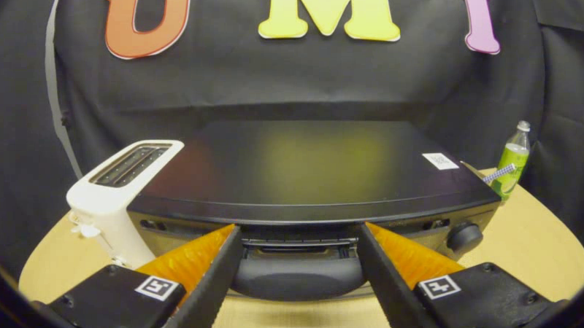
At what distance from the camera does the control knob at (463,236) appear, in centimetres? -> 15.6
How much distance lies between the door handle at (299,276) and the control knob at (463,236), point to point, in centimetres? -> 14.4
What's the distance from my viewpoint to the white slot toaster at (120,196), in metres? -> 0.210
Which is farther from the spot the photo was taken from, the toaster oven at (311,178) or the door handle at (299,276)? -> toaster oven
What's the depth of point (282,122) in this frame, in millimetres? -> 340
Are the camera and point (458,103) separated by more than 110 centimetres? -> no
